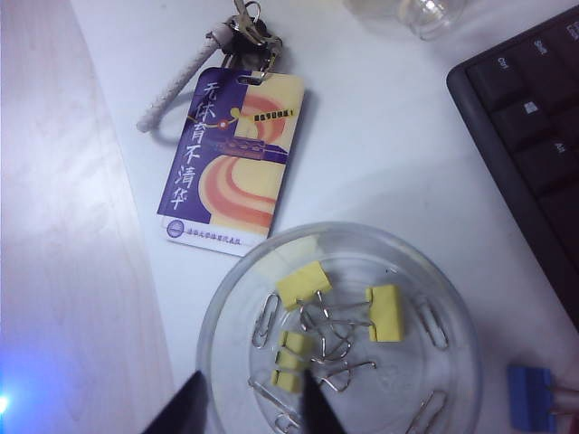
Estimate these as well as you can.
**Question:** In three-dimensional space, how far apart are the point at (444, 361) and the point at (101, 176)?
[1] 0.15 meters [2] 0.23 meters
**Answer:** 2

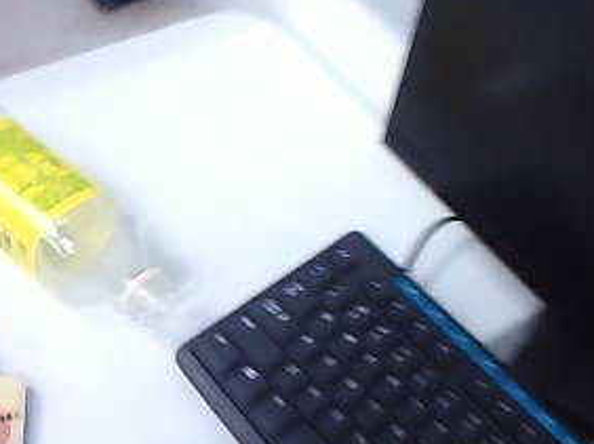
**Question:** In three-dimensional space, how far apart are the point at (390, 81) and the point at (13, 230)?
[1] 0.14 meters [2] 0.07 meters [3] 0.03 meters [4] 0.29 meters
**Answer:** 4

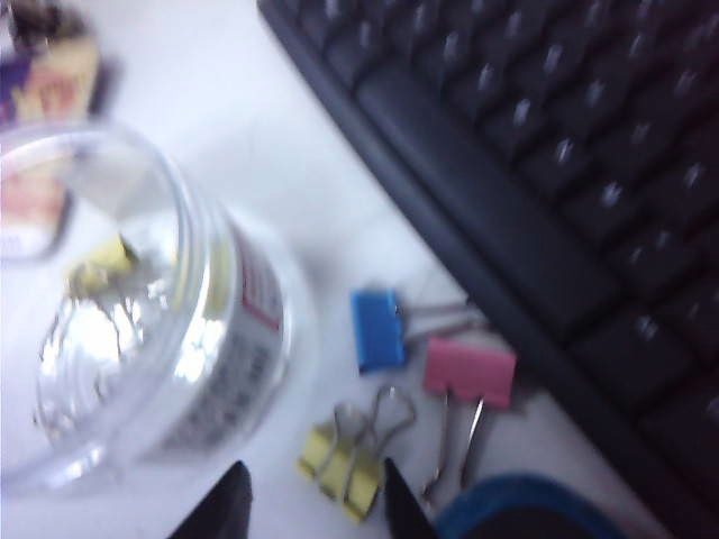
**Question:** In three-dimensional space, how far apart are the point at (340, 420) and the point at (527, 339)?
[1] 0.06 meters [2] 0.12 meters
**Answer:** 1

